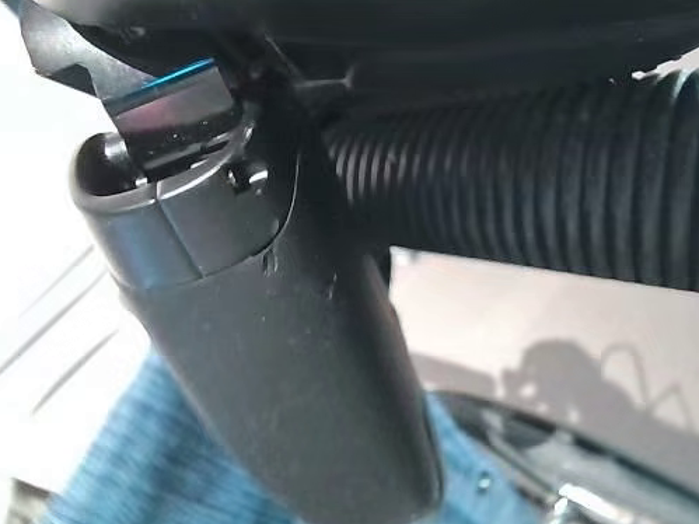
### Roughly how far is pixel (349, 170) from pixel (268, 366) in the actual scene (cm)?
3.9 centimetres

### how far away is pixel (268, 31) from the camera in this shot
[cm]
5.2 centimetres

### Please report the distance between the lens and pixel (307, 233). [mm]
63 millimetres

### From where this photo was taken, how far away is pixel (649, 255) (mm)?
68 millimetres

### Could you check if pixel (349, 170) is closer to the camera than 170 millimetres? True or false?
true

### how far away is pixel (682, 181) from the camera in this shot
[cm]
6.1 centimetres

